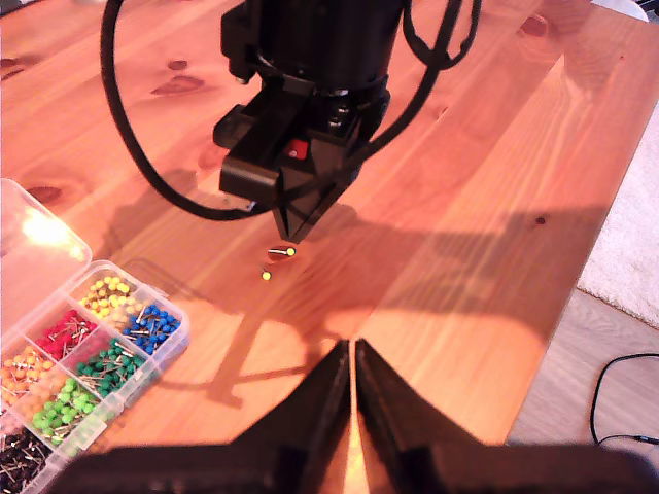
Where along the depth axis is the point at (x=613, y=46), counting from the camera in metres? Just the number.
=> 0.424
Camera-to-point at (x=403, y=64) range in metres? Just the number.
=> 0.388
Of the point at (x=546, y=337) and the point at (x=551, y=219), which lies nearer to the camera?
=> point at (x=546, y=337)
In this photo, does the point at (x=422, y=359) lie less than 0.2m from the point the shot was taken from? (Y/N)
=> N
